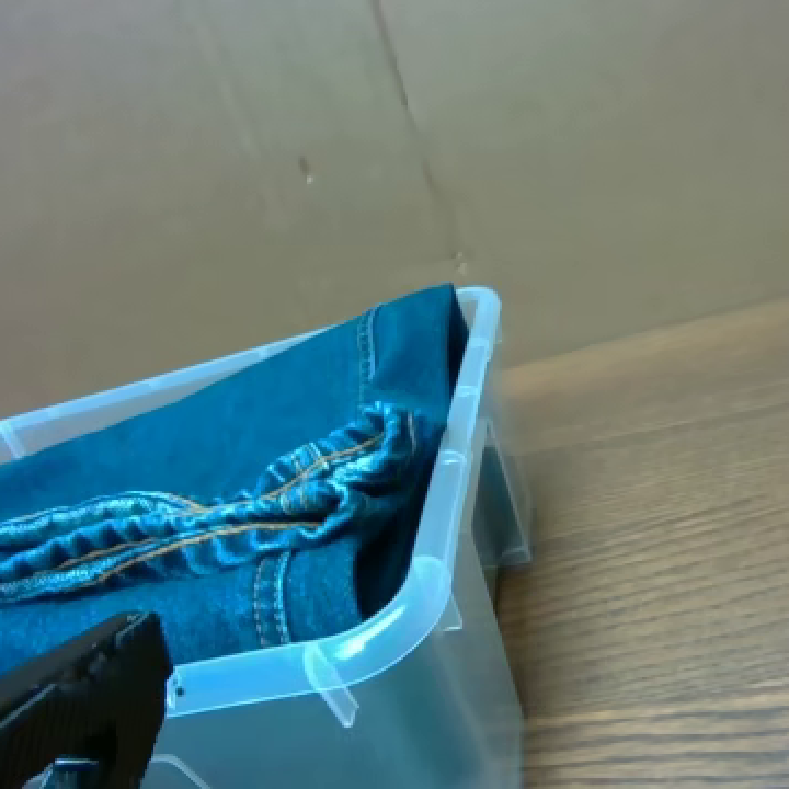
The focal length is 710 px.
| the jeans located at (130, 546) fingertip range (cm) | 20.5 |
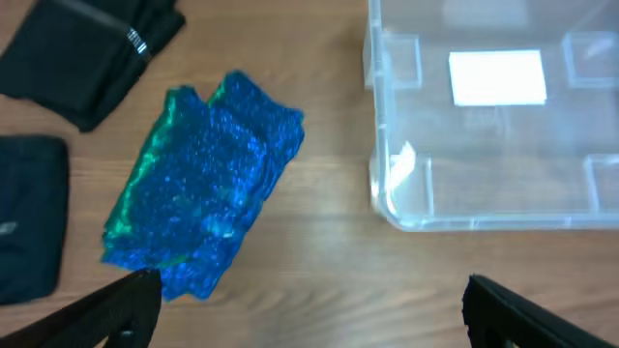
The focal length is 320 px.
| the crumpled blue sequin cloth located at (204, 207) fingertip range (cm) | 26.1 |
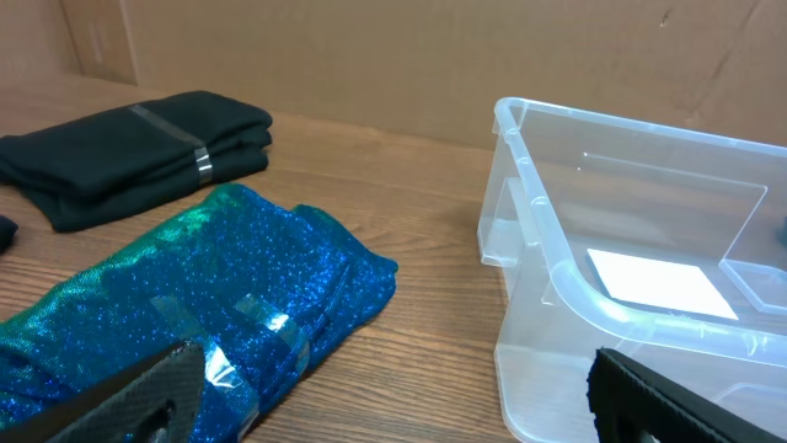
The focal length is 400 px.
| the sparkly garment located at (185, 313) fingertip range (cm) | 17.0 |
